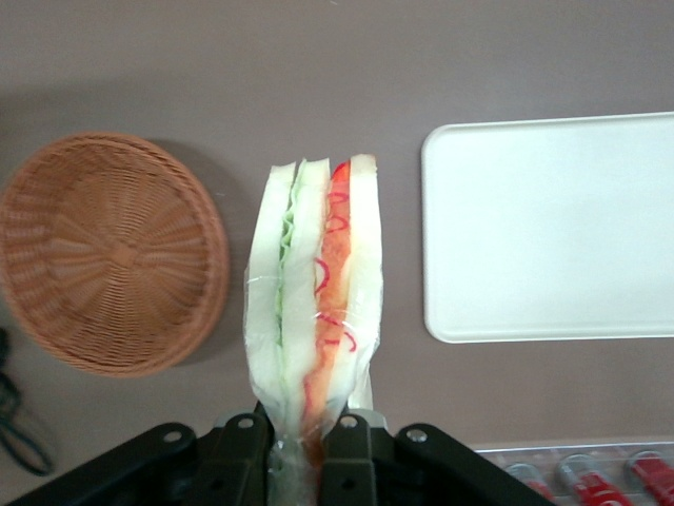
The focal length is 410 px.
From the camera's viewpoint, the closer of the spot at pixel (213, 18) and the sandwich at (315, 316) is the sandwich at (315, 316).
The camera sees the spot at pixel (655, 386) at a depth of 51.2 cm.
Between the spot at pixel (430, 452) and the spot at pixel (631, 271), the one that comes first in depth is the spot at pixel (430, 452).
The distance from the camera to the spot at pixel (177, 296) is 52.2 cm.
The estimated depth of the spot at pixel (242, 80) from the camera is 49.4 cm.
Relative to the camera, the spot at pixel (62, 443) sits at a depth of 58.0 cm.
